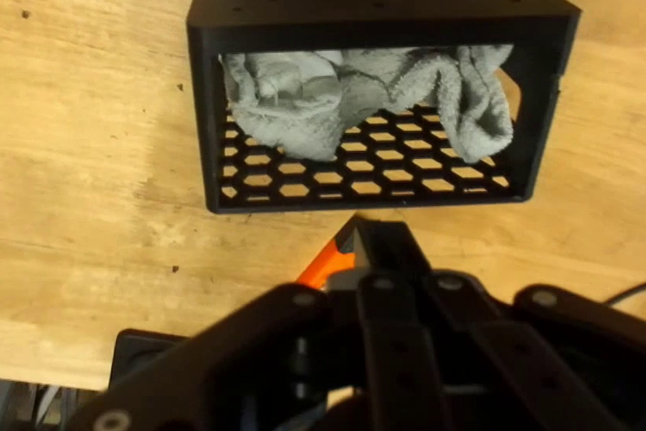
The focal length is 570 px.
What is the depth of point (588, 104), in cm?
36.3
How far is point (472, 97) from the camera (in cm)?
24.7
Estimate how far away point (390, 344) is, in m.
0.098
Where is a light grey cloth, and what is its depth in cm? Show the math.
Position in the image: (303, 94)
Edges: (232, 111), (507, 103)
Apparent size = √((507 − 232)² + (111 − 103)²) = 275 px
True size ≈ 11.7 cm
Depth = focal length × true size / apparent size = 570 × 11.7 / 275 = 24.3 cm
